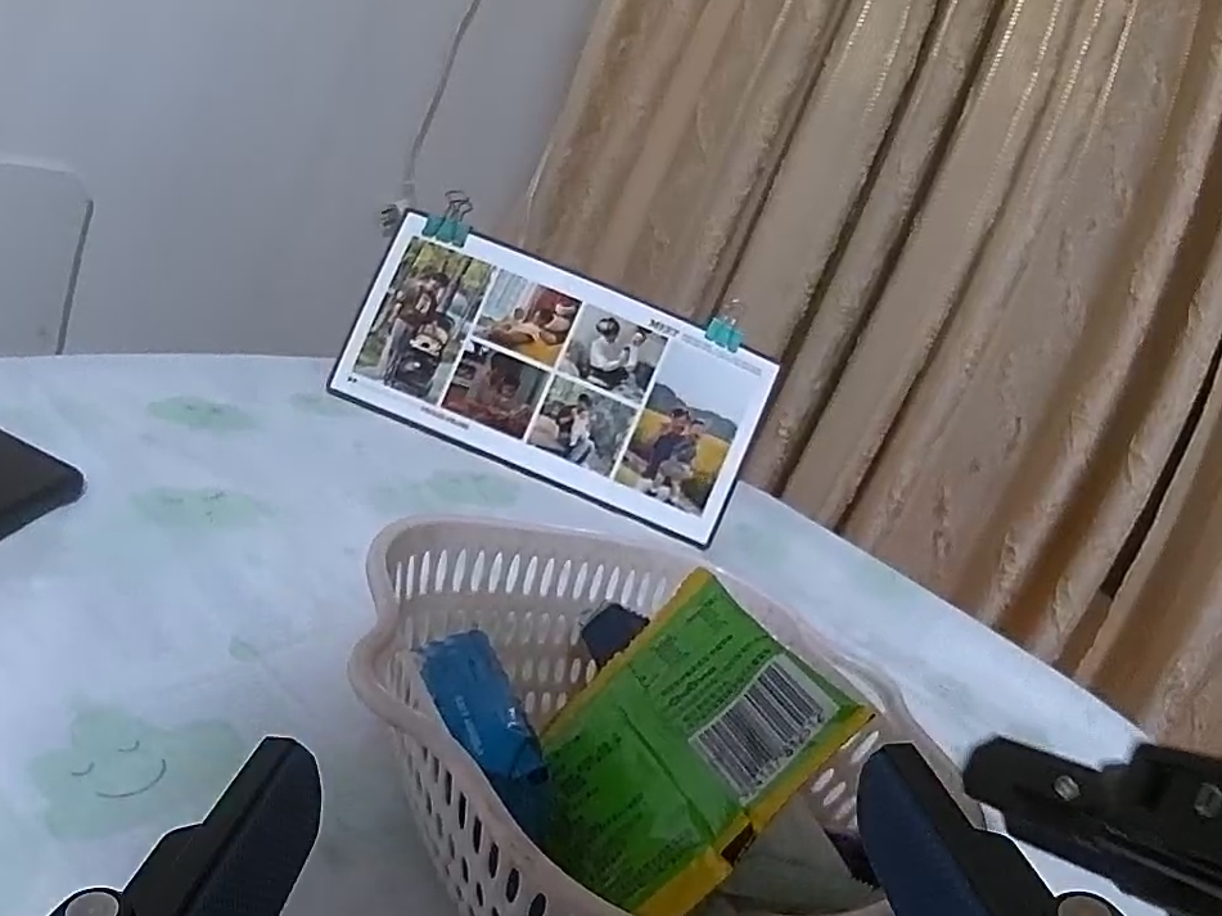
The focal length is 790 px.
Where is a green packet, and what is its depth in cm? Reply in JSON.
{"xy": [686, 756], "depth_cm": 18.4}
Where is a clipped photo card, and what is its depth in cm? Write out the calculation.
Position in the image: (558, 395)
Opposite edges: (367, 297), (729, 449)
Span in pixels = √((729 − 367)² + (449 − 297)²) = 393 px
Physical span ≈ 27.7 cm
Depth = focal length × physical span ÷ span in pixels = 790 × 27.7 ÷ 393 = 55.7 cm
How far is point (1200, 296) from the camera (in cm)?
71.1
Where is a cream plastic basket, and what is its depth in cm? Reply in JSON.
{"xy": [452, 540], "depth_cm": 24.3}
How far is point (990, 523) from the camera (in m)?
0.941
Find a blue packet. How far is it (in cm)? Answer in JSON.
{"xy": [481, 717], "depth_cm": 17.7}
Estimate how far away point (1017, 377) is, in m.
0.925
